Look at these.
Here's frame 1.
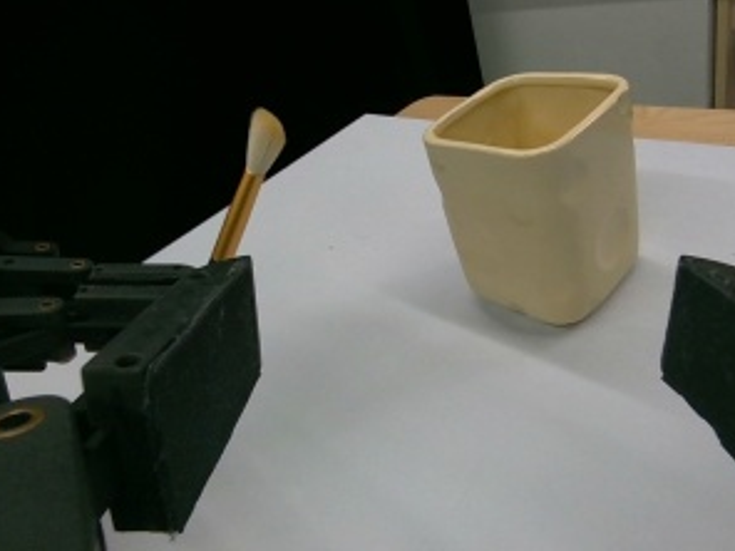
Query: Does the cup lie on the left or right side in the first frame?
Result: right
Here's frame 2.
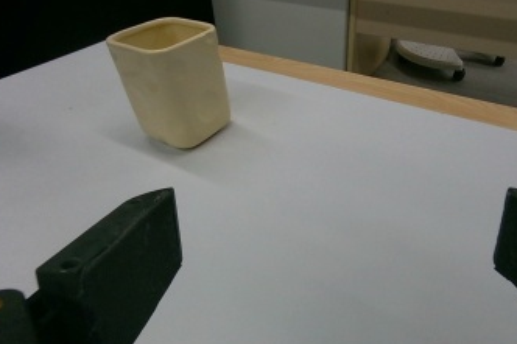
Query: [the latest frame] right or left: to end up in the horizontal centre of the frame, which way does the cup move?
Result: right
